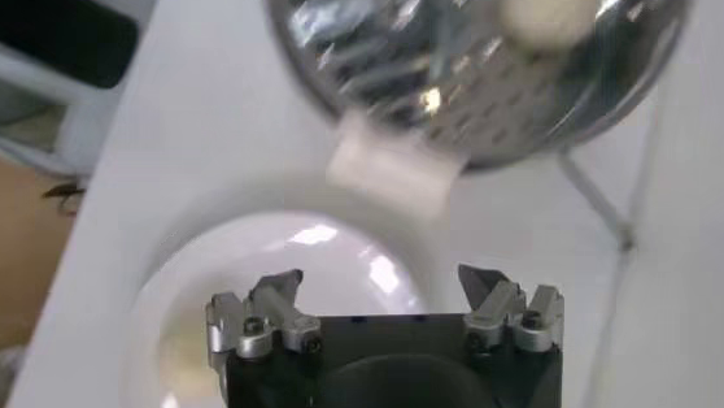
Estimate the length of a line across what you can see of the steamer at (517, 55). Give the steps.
Real size ≈ 26.6 cm
Edge pixels: (288, 55), (670, 55)
Apparent size = 670 - 288 = 382 px
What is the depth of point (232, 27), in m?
0.466
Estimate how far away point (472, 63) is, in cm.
33.9
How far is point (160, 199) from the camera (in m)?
0.444
